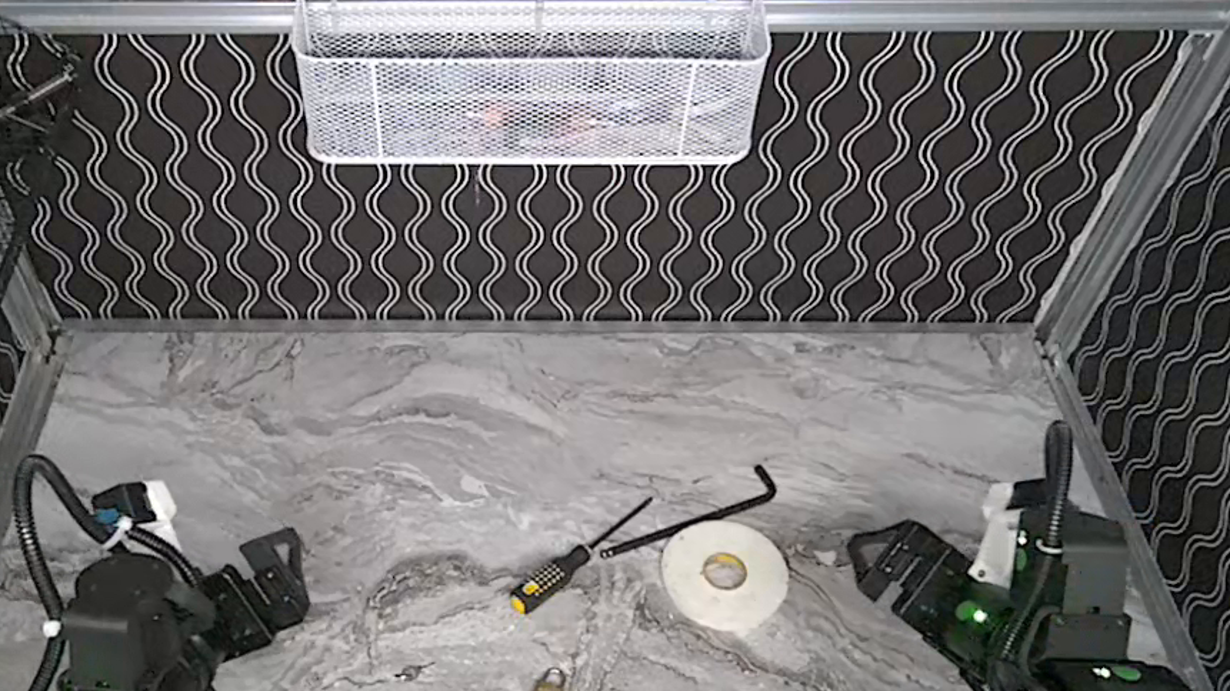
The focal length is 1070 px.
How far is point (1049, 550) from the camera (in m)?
0.655
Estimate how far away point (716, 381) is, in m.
1.173
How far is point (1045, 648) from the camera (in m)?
0.659
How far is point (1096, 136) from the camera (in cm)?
106.6
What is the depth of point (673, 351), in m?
1.208
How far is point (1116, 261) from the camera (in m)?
1.146
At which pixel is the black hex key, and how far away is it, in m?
(760, 473), 1.096 m
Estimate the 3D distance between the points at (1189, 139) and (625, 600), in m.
0.702
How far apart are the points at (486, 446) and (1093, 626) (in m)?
0.606
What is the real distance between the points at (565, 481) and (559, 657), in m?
0.198
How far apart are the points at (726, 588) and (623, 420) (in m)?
0.229
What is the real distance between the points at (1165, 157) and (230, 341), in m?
0.986
